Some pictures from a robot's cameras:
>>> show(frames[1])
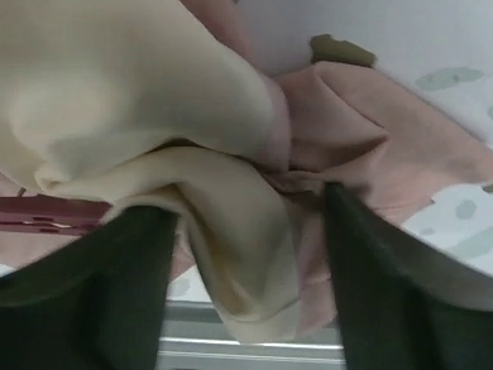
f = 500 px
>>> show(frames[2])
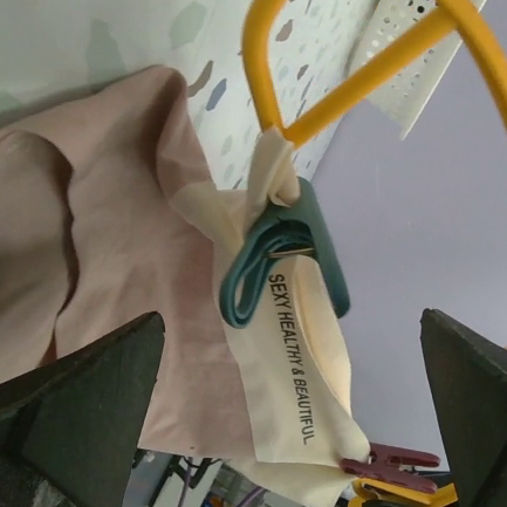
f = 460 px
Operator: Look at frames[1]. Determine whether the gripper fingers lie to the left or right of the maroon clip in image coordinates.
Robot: right
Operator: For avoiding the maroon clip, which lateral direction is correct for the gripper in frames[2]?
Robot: left
